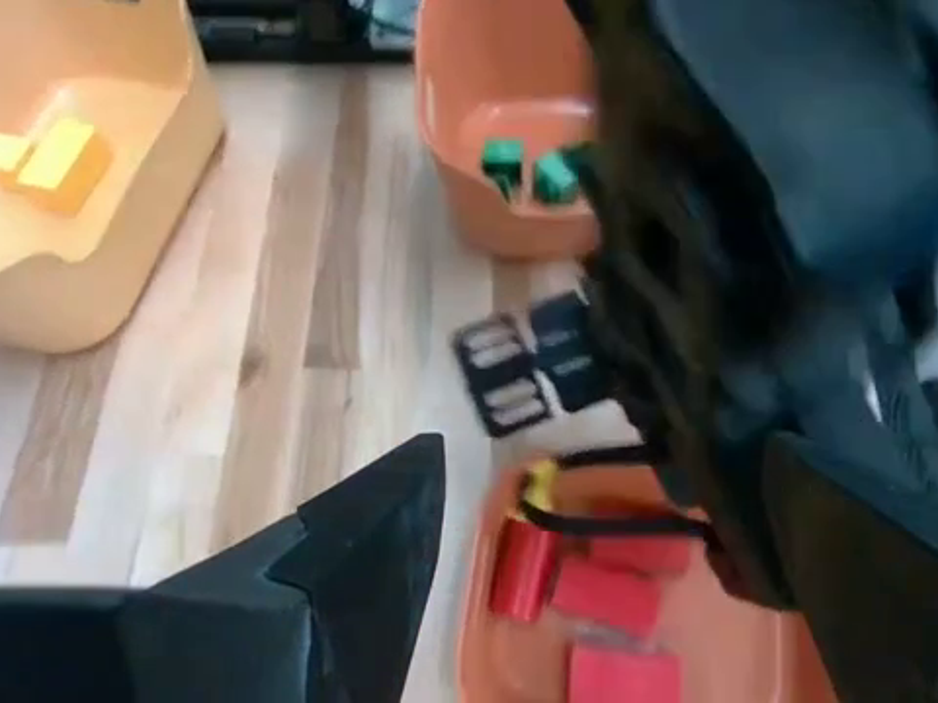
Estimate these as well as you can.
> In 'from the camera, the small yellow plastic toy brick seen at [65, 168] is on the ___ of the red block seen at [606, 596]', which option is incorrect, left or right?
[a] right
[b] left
[a] right
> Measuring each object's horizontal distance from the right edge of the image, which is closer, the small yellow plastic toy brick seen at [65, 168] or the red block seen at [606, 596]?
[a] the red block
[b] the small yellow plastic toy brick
[a] the red block
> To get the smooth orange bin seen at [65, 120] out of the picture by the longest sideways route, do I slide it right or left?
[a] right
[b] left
[a] right
